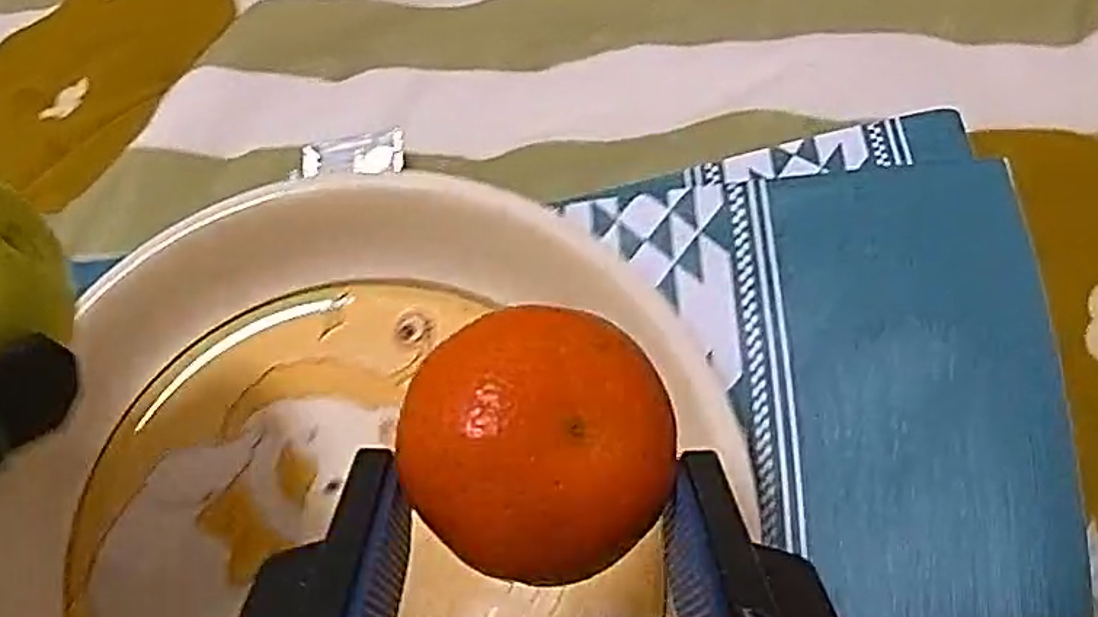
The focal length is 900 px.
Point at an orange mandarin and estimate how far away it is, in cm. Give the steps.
Position in the image: (541, 440)
Edges: (452, 336), (626, 553)
Size in the image = √((626 - 452)² + (553 - 336)²) = 278 px
True size ≈ 3.4 cm
Depth = focal length · true size / size in the image = 900 · 3.4 / 278 = 11.0 cm
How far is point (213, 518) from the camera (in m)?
0.22
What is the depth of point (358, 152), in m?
0.53
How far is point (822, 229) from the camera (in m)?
0.24
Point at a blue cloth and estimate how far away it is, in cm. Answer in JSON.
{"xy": [906, 425], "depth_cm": 20.4}
